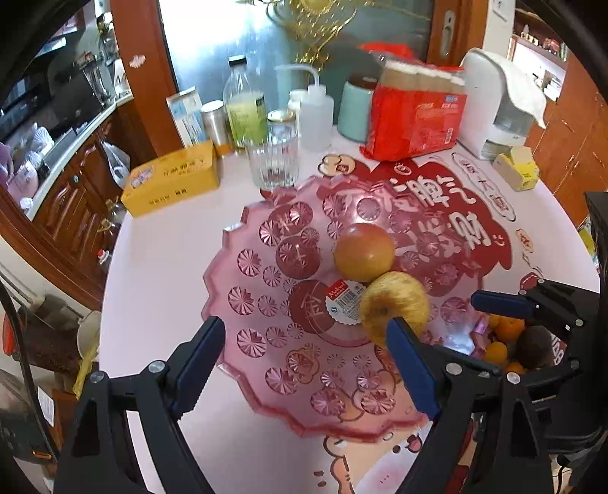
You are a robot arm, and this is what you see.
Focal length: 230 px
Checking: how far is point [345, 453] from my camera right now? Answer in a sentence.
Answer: Point [345, 453] lies at roughly 0.168 m from the camera.
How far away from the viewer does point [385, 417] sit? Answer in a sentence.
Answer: Measured from the camera, point [385, 417] is 0.140 m away.
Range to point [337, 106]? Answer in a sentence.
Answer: By my estimate, point [337, 106] is 0.455 m from the camera.
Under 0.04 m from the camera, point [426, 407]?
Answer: No.
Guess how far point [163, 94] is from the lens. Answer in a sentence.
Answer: The range from the camera to point [163, 94] is 0.318 m.
